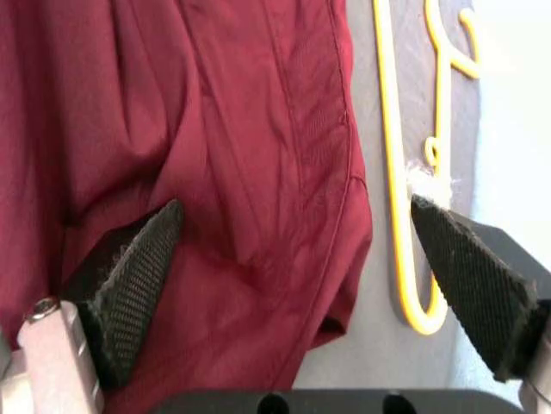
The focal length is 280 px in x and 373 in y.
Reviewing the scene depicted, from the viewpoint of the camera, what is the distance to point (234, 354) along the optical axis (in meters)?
0.119

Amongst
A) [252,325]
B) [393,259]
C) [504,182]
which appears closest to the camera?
[252,325]

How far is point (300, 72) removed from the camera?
16.2cm

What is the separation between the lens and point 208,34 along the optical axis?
14.5cm

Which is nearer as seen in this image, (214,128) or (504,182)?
(214,128)

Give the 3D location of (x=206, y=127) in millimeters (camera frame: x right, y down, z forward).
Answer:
(-33, -30, 137)

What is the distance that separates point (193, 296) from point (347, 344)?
0.319 ft

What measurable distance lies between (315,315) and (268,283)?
0.083 feet

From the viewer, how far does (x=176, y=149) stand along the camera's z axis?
0.124 meters

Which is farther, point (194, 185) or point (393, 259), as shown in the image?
point (393, 259)

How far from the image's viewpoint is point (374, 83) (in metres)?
0.205

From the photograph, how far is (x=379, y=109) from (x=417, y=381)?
5.97 inches

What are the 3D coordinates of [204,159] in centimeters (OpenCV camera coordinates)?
(-3.2, -1.7, 13.2)

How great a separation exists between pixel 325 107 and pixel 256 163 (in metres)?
0.046

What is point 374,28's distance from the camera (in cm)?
21.2

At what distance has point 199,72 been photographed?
140 millimetres

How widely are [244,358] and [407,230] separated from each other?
133 mm

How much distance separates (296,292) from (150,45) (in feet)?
0.363

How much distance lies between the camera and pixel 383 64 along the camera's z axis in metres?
0.206

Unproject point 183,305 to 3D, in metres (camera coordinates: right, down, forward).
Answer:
(-0.038, 0.031, 0.119)

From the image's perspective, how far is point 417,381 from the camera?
20.0cm

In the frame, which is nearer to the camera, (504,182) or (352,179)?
(352,179)

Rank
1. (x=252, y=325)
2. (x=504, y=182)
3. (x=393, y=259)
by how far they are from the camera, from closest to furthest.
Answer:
1. (x=252, y=325)
2. (x=393, y=259)
3. (x=504, y=182)
